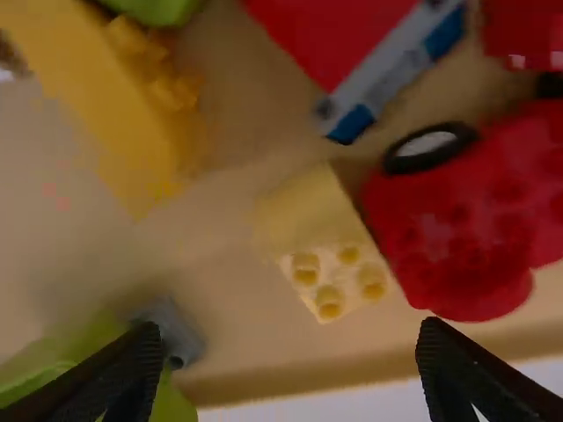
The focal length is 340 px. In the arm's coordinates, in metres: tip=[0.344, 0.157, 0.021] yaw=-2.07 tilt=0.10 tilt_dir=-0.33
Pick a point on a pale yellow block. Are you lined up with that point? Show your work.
Pale yellow block: pixel (330, 255)
Going straight down, the gripper lands at: (291, 285)
Gap right in the image ≈ 0.013 m
Gap up in the image ≈ 0.012 m
Image right, in the arm's axes = (cos(yaw), sin(yaw)) = (cos(-2.07), sin(-2.07)) = (-0.479, -0.878)
Image up, in the arm's axes = (-sin(yaw), cos(yaw)) = (0.878, -0.479)
Move = gap right × image right + gap up × image up = 0.013 × (-0.479, -0.878) + 0.012 × (0.878, -0.479) = (0.004, -0.017) m
New position = tip + move = (0.344, 0.157) + (0.004, -0.017) = (0.348, 0.140) m
Length of the move = √(0.004² + (-0.017)²) = 0.017 m
Lined up (within 0.02 m)? 0.017 < 0.02, so yes
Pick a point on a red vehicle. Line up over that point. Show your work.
Red vehicle: pixel (466, 221)
Going straight down, the gripper lands at: (291, 285)
Gap right in the image ≈ 0.052 m
Gap up in the image ≈ 0.027 m
Image right, in the arm's axes = (cos(yaw), sin(yaw)) = (cos(-2.07), sin(-2.07)) = (-0.479, -0.878)
Image up, in the arm's axes = (-sin(yaw), cos(yaw)) = (0.878, -0.479)
Move = gap right × image right + gap up × image up = 0.052 × (-0.479, -0.878) + 0.027 × (0.878, -0.479) = (-0.001, -0.059) m
New position = tip + move = (0.344, 0.157) + (-0.001, -0.059) = (0.343, 0.098) m
Length of the move = √((-0.001)² + (-0.059)²) = 0.059 m
Lined up to begin with (within 0.02 m)? 0.059 ≥ 0.02, so no
